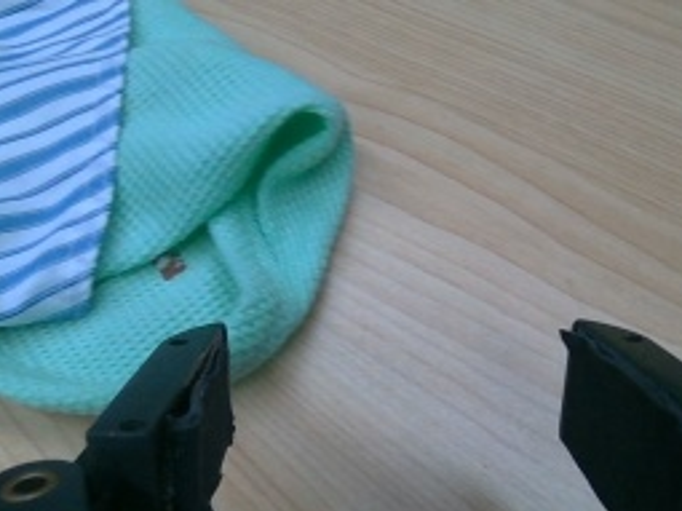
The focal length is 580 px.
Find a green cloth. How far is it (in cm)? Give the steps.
Position in the image: (223, 218)
Opposite edges: (53, 409), (281, 69)
Size in pixels = √((281 − 53)² + (409 − 69)²) = 409 px
True size ≈ 10.3 cm
Depth = focal length × true size / size in pixels = 580 × 10.3 / 409 = 14.6 cm
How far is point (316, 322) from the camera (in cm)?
14.7
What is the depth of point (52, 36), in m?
0.172
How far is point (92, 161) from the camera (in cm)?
15.1
